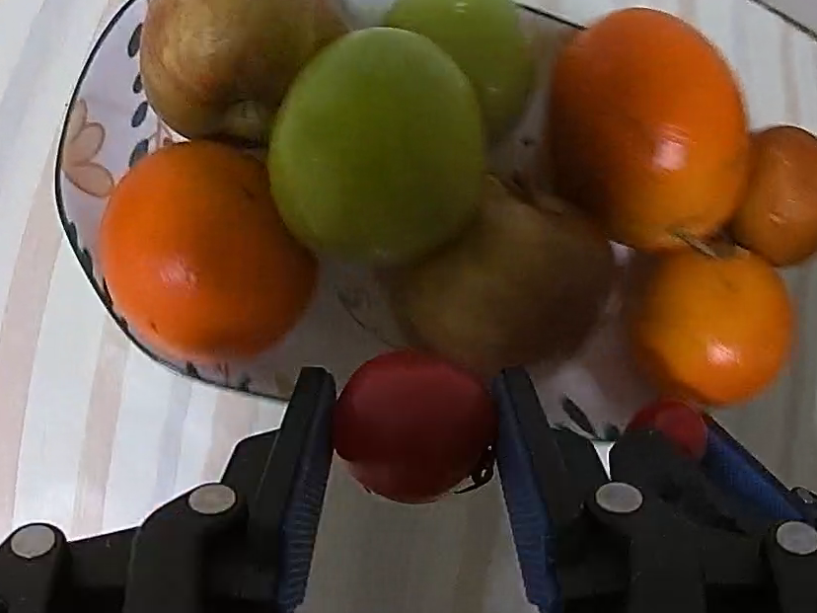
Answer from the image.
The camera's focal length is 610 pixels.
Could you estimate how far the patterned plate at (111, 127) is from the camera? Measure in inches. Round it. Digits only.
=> 7
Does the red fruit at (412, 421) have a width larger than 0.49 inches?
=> Yes.
